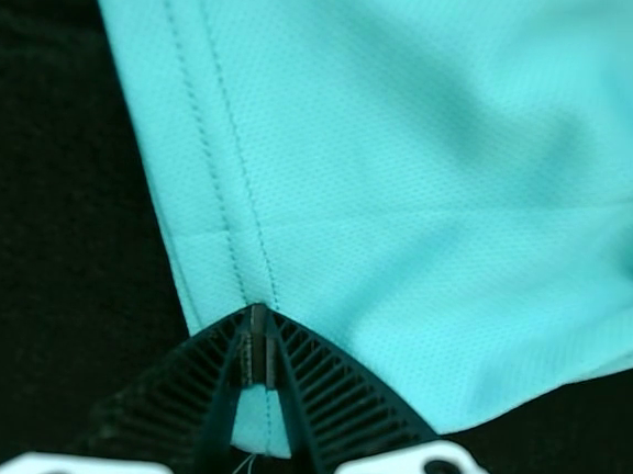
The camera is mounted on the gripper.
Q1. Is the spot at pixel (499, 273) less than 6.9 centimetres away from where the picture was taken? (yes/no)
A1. no

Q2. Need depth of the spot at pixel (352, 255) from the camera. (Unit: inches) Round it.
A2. Around 5 inches.

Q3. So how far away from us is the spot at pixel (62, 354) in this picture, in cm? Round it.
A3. Looks like 15 centimetres.

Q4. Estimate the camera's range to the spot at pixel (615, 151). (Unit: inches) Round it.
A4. Its depth is about 6 inches.

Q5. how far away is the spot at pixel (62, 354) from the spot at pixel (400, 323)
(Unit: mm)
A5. My estimate is 102 millimetres.

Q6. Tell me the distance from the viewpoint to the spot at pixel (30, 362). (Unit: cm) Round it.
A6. 15 centimetres or so.

